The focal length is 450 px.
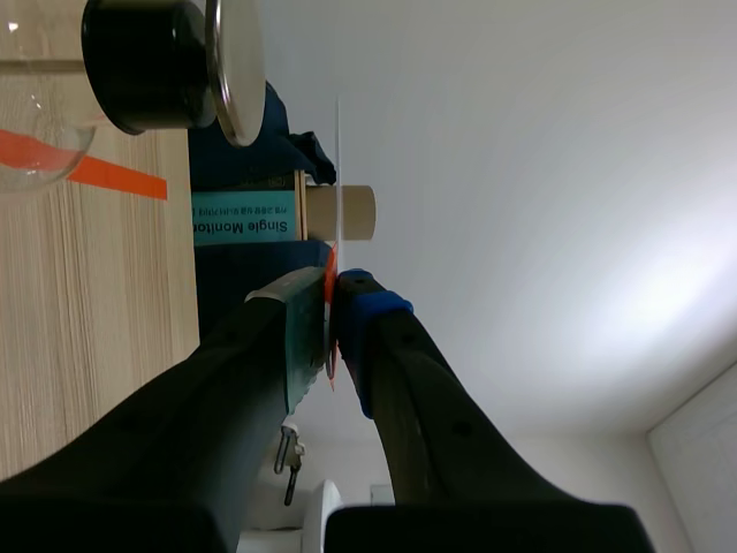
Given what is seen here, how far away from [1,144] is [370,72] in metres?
0.85

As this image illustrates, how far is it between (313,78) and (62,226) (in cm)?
72.6

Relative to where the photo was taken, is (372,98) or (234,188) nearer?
(234,188)

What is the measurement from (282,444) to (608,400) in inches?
57.21

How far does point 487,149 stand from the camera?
3.350 ft

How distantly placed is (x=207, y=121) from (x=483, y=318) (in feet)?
4.79

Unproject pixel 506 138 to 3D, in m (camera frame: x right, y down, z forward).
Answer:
(0.291, -0.302, 1.002)

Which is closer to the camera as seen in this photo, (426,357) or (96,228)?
(426,357)

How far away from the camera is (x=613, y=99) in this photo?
929mm

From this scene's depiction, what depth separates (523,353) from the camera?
5.559 feet

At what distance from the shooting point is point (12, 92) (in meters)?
0.12

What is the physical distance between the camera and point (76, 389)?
0.29 metres

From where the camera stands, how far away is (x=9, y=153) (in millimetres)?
127

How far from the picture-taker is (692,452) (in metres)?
1.99

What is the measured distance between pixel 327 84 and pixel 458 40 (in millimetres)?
270

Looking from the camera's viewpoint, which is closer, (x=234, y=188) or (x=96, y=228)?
(x=96, y=228)

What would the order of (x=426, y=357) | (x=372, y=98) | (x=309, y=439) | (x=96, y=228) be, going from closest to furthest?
(x=426, y=357)
(x=96, y=228)
(x=372, y=98)
(x=309, y=439)

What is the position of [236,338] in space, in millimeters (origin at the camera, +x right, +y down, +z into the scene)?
(-26, 12, 86)

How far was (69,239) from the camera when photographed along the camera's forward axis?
284 mm

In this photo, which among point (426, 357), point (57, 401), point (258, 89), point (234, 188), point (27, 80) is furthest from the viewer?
point (234, 188)

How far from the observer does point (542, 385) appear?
1892 millimetres

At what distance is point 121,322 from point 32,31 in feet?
0.87

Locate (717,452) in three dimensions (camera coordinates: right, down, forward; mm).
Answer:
(1421, 740, 1842)
